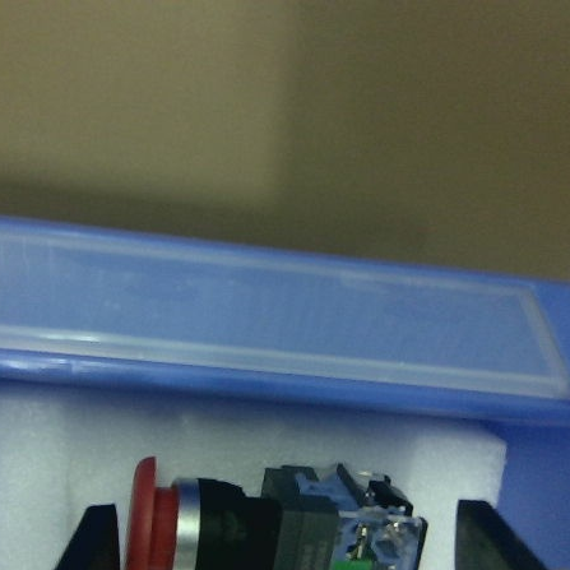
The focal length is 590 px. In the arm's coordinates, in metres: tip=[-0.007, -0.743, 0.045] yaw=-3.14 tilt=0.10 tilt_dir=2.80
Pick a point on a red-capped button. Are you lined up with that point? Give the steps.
Red-capped button: at (259, 548)
Going straight down, the gripper lands at: (282, 520)
Offset right in the picture ≈ -0.007 m
Offset up in the picture ≈ -0.004 m
Picture right, in the arm's axes = (cos(yaw), sin(yaw)) = (cos(-3.14), sin(-3.14)) = (-1.000, -0.002)
Picture up, in the arm's axes = (-sin(yaw), cos(yaw)) = (0.002, -1.000)
Move = offset right * picture right + offset up * picture up = -0.007 * (-1.000, -0.002) + (-0.004) * (0.002, -1.000) = (0.007, 0.004) m
Goal = tip + move = (-0.007, -0.743) + (0.007, 0.004) = (0.000, -0.739) m
Length of the move = sqrt(0.007^2 + 0.004^2) = 0.008 m
Lined up (within 0.02 m)? 0.008 < 0.02, so yes
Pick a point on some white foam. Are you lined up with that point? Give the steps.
White foam: at (17, 448)
Going straight down, the gripper lands at: (282, 520)
Offset right in the picture ≈ -0.075 m
Offset up in the picture ≈ 0.015 m
Picture right, in the arm's axes = (cos(yaw), sin(yaw)) = (cos(-3.14), sin(-3.14)) = (-1.000, -0.002)
Picture up, in the arm's axes = (-sin(yaw), cos(yaw)) = (0.002, -1.000)
Move = offset right * picture right + offset up * picture up = -0.075 * (-1.000, -0.002) + 0.015 * (0.002, -1.000) = (0.075, -0.015) m
Goal = tip + move = (-0.007, -0.743) + (0.075, -0.015) = (0.068, -0.758) m
Length of the move = sqrt(0.075^2 + (-0.015)^2) = 0.076 m
Lined up (within 0.02 m)? 0.076 >= 0.02, so no
